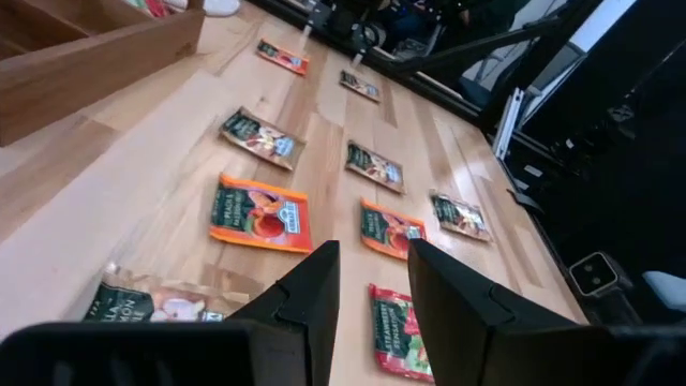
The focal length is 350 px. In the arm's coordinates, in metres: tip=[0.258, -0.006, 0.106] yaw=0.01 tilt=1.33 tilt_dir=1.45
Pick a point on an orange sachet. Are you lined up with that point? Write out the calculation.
Orange sachet: at (261, 218)
Where the gripper would land, going straight down: below the image
Gap right in the image ≈ -0.026 m
Gap up in the image ≈ 0.122 m
Image right, in the arm's axes = (cos(yaw), sin(yaw)) = (cos(0.01), sin(0.01)) = (1.000, 0.010)
Image up, in the arm's axes = (-sin(yaw), cos(yaw)) = (-0.010, 1.000)
Move = gap right × image right + gap up × image up = -0.026 × (1.000, 0.010) + 0.122 × (-0.010, 1.000) = (-0.027, 0.122) m
Target = tip + move = (0.258, -0.006) + (-0.027, 0.122) = (0.231, 0.116) m
Distance to move = √((-0.027)² + 0.122²) = 0.125 m
Lined up (within 0.02 m)? 0.125 ≥ 0.02, so no
